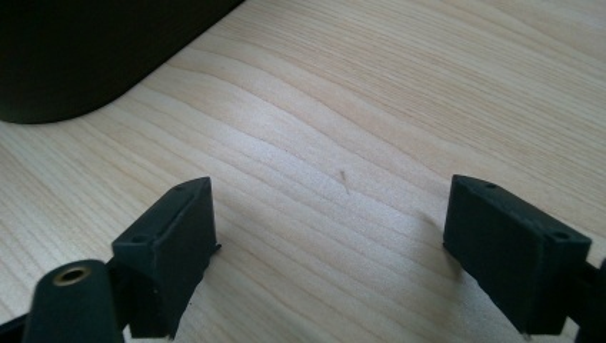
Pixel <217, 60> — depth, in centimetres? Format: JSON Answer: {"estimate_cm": 14.6}
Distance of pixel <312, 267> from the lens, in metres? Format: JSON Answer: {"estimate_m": 0.100}
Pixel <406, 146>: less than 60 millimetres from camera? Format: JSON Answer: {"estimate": false}
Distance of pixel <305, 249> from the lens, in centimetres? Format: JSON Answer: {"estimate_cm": 10.3}
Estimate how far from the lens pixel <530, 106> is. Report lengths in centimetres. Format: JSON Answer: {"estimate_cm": 13.3}
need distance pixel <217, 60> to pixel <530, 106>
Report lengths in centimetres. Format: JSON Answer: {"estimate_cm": 14.1}
